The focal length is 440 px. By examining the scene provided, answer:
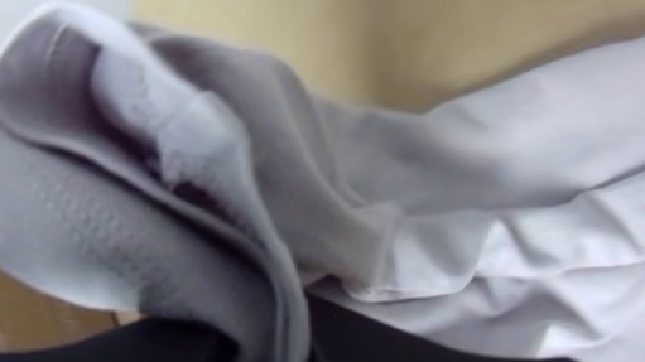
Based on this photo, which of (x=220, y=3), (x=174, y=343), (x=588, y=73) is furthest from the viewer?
(x=220, y=3)

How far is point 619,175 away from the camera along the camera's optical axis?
0.188m

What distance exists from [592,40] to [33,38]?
25.3cm

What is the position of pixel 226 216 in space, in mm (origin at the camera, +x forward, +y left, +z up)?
(83, 18, -7)

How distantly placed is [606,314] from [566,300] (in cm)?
2.7

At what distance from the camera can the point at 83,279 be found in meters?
0.074

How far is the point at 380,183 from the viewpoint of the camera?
19.9cm

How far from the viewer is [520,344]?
18.9 cm

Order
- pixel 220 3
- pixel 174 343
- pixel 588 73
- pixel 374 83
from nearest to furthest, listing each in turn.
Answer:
pixel 174 343 → pixel 588 73 → pixel 374 83 → pixel 220 3

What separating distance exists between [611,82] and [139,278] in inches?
8.93

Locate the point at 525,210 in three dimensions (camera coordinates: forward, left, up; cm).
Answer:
(19.3, -9.8, -1.4)

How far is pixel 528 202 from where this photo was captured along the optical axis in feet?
0.648

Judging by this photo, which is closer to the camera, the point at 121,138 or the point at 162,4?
the point at 121,138

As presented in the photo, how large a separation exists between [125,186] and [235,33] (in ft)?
0.649

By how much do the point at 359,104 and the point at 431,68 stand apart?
0.044 metres

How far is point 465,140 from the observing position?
196 millimetres

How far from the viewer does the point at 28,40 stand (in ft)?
0.247

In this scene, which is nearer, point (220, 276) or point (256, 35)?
point (220, 276)

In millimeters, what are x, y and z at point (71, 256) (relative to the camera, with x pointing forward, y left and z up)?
(74, 48, -15)

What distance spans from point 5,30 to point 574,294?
2.002 feet

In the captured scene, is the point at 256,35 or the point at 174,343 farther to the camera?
the point at 256,35

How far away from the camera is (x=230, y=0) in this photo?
258 mm

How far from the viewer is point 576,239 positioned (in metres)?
0.181
